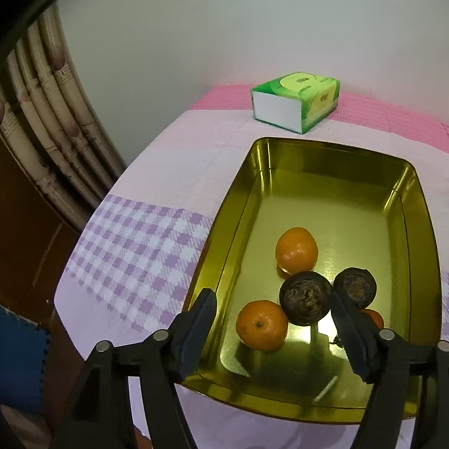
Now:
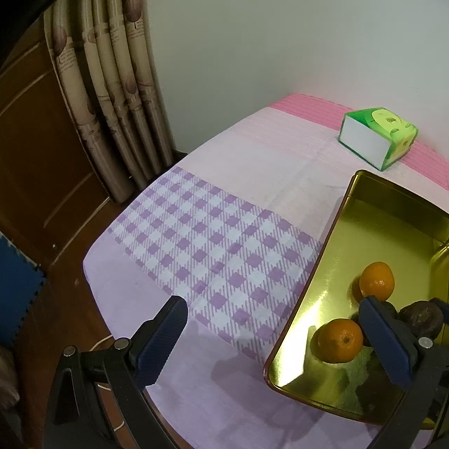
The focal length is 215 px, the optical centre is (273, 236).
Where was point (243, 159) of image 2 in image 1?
[161, 167]
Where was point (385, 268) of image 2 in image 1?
[302, 234]
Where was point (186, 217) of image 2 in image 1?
[117, 237]
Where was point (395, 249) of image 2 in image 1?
[324, 209]
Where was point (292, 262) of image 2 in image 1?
hidden
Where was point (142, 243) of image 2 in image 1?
[89, 272]
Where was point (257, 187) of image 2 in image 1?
[172, 190]
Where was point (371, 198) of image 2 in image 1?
[284, 164]
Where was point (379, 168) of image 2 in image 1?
[300, 131]
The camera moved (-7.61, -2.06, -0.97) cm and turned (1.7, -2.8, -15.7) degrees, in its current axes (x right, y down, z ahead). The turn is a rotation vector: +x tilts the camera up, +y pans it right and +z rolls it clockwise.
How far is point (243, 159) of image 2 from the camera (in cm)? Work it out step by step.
Same point in image 1: (161, 167)
Lens distortion: too large to triangulate
Depth by eye ≈ 29.5 cm
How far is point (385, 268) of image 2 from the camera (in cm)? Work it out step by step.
Same point in image 1: (302, 234)
Lens distortion: too large to triangulate
Depth by eye ≈ 17.8 cm
